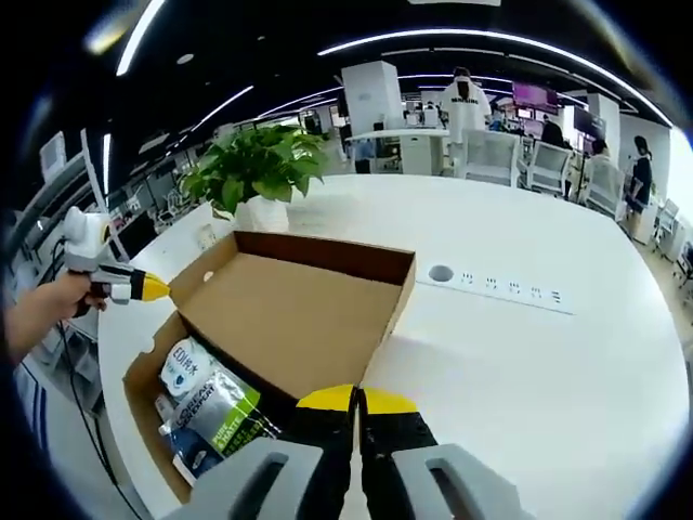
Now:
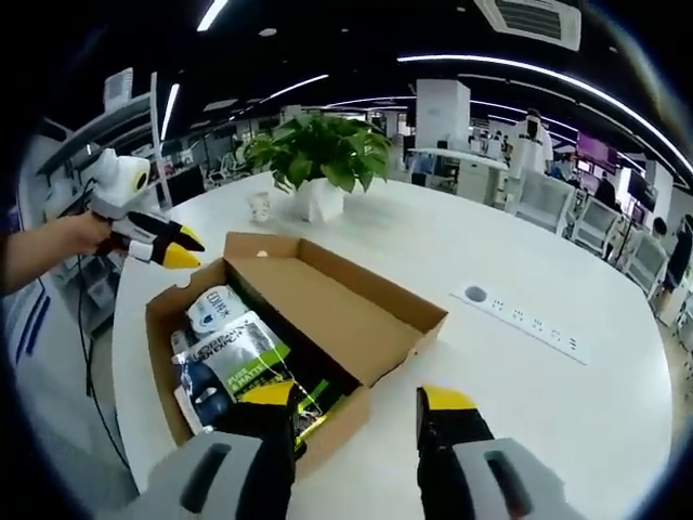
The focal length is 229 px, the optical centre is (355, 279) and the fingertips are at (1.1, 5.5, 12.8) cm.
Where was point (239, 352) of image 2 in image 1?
[216, 408]
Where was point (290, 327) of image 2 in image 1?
[248, 372]
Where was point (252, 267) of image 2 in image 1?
[203, 302]
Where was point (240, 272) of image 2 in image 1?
[193, 322]
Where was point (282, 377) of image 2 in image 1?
[260, 424]
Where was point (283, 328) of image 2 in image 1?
[244, 375]
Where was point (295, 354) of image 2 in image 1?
[265, 398]
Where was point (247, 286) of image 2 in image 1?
[204, 335]
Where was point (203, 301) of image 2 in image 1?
[171, 361]
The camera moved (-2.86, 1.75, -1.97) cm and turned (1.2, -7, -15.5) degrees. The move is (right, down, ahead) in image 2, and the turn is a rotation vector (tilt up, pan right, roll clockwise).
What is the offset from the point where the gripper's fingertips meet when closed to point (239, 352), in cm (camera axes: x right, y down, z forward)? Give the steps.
Match in image 1: (216, 408)
Lens distortion: too large to triangulate
Estimated depth ~ 20.1 cm
Right of the camera ~ -11.6 cm
Down from the camera ~ 7.3 cm
From the fingertips = (right, down, depth) - fingertips = (-11.6, 7.3, 20.1) - (1.1, 5.5, 12.8) = (-12.7, 1.8, 7.3) cm
Is that point where the fingertips would close? no
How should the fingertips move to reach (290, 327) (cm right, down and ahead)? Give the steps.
Match in image 1: (248, 372)
Lens distortion: too large to triangulate
Estimated depth ~ 21.0 cm
Right of the camera ~ -6.2 cm
Down from the camera ~ 4.6 cm
From the fingertips = (right, down, depth) - fingertips = (-6.2, 4.6, 21.0) - (1.1, 5.5, 12.8) = (-7.3, -0.9, 8.2) cm
Is that point where the fingertips would close? no
